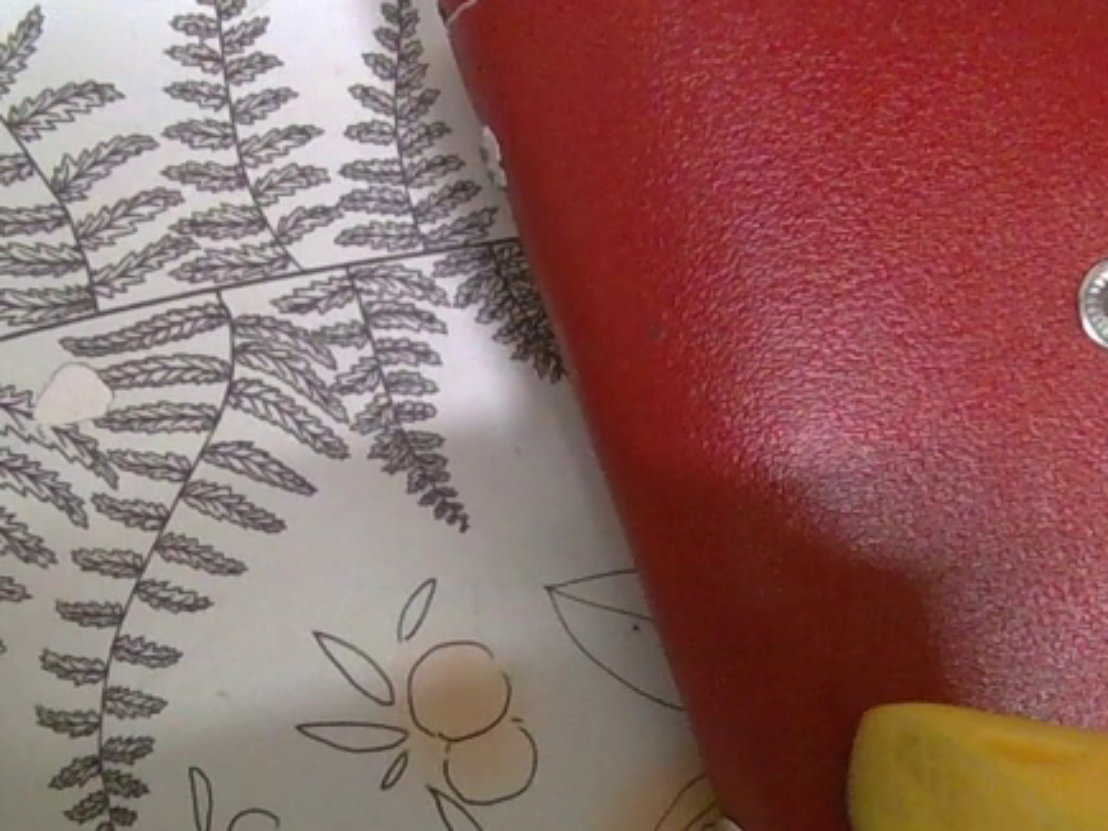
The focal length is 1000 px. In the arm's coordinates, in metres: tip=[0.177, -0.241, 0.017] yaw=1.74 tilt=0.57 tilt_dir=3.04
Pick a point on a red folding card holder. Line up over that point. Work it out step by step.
Red folding card holder: pixel (849, 100)
Spot straight below the gripper: (421, 728)
Offset right in the picture ≈ 0.037 m
Offset up in the picture ≈ 0.059 m
Picture right, in the arm's axes = (cos(yaw), sin(yaw)) = (cos(1.74), sin(1.74)) = (-0.168, 0.986)
Picture up, in the arm's axes = (-sin(yaw), cos(yaw)) = (-0.986, -0.168)
Move = offset right × picture right + offset up × picture up = 0.037 × (-0.168, 0.986) + 0.059 × (-0.986, -0.168) = (-0.064, 0.027) m
Target = tip + move = (0.177, -0.241) + (-0.064, 0.027) = (0.113, -0.214) m
Length of the move = √((-0.064)² + 0.027²) = 0.069 m
Lined up before moving (within 0.02 m)? 0.069 ≥ 0.02, so no
